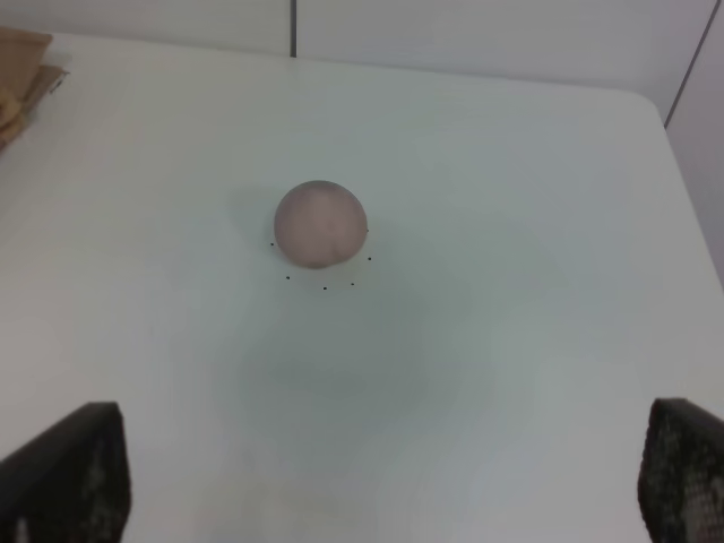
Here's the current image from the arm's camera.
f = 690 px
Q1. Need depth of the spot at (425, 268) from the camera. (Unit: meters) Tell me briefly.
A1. Somewhere near 0.525 metres.

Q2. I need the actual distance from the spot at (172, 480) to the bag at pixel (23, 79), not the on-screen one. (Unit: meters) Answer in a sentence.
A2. It's about 0.395 metres.

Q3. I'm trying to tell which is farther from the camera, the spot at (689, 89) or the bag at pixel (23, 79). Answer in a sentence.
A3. The spot at (689, 89) is further.

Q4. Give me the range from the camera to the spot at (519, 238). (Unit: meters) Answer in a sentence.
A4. The depth is 0.553 metres.

